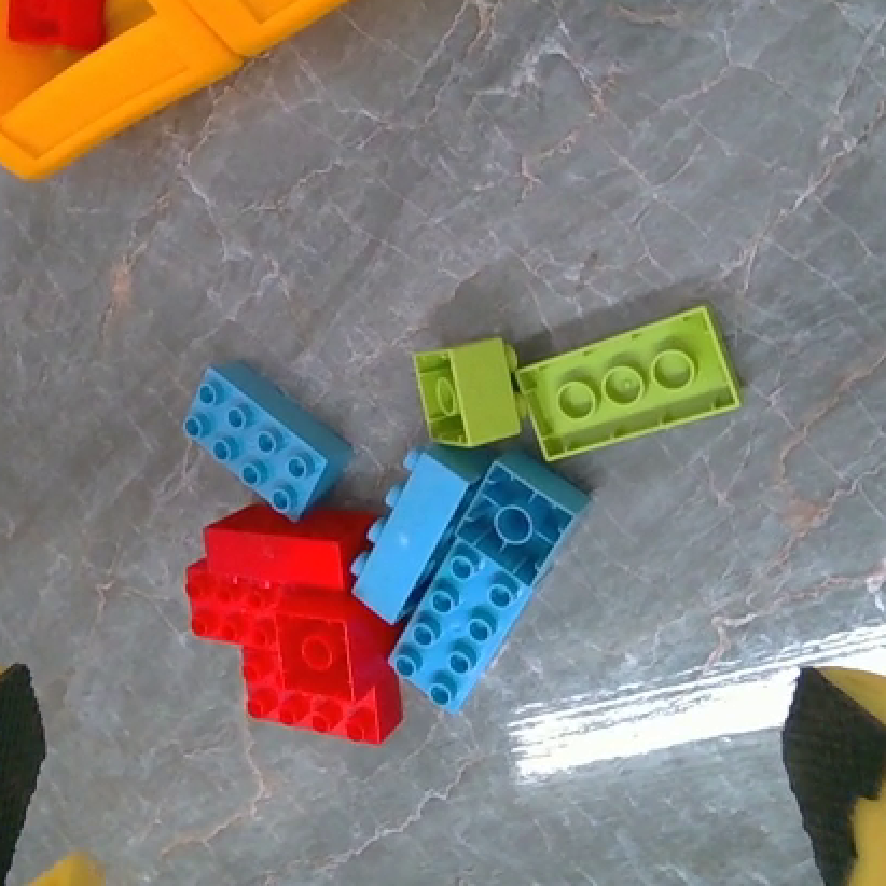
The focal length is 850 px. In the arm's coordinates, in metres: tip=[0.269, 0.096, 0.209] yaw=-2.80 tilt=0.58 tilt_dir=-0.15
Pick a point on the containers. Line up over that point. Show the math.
Containers: pixel (33, 117)
Spot straight below the gripper: (719, 405)
Offset right in the picture: about -0.249 m
Offset up in the picture: about 0.093 m
Picture right, in the arm's axes = (cos(yaw), sin(yaw)) = (cos(-2.80), sin(-2.80)) = (-0.942, -0.335)
Picture up, in the arm's axes = (-sin(yaw), cos(yaw)) = (0.335, -0.942)
Move = offset right * picture right + offset up * picture up = -0.249 * (-0.942, -0.335) + 0.093 * (0.335, -0.942) = (0.266, -0.004) m
Target = tip + move = (0.269, 0.096) + (0.266, -0.004) = (0.535, 0.092) m
Length of the move = sqrt(0.266^2 + (-0.004)^2) = 0.266 m
Lined up already (within 0.02 m)? 0.266 >= 0.02, so no
